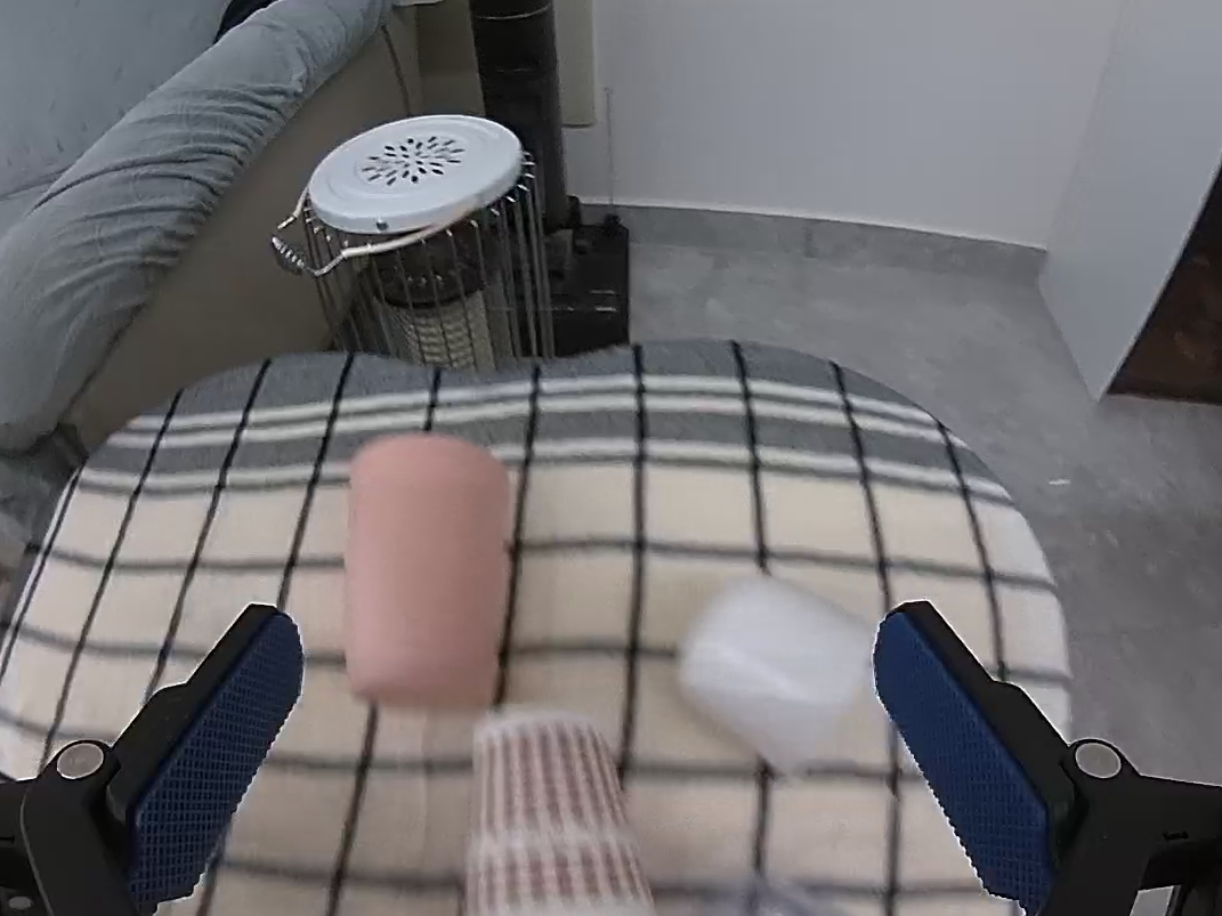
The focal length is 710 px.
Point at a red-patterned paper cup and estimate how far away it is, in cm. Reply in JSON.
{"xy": [550, 843], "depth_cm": 19.6}
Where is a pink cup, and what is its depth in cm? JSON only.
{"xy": [427, 569], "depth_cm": 26.4}
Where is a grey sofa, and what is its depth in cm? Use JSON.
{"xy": [8, 176], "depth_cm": 86.8}
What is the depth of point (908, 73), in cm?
98.8
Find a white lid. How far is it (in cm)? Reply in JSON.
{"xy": [417, 173], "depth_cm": 52.0}
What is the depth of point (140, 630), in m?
0.305
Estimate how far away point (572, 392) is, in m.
0.404
